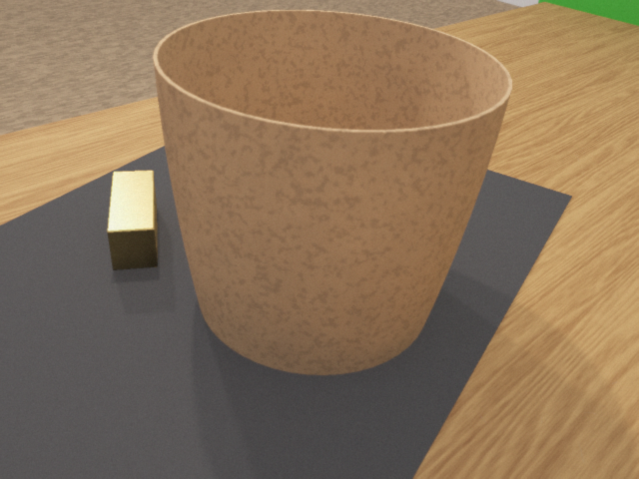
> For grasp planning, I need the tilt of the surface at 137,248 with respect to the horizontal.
90 deg
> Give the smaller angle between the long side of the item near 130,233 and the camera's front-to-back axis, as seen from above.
15 deg
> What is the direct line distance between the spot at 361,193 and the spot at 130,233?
8 inches
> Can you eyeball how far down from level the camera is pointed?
34 deg
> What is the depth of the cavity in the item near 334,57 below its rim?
6 inches
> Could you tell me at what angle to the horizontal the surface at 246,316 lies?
82 deg
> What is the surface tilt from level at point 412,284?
83 deg
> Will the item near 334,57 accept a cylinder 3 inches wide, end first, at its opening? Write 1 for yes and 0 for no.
1
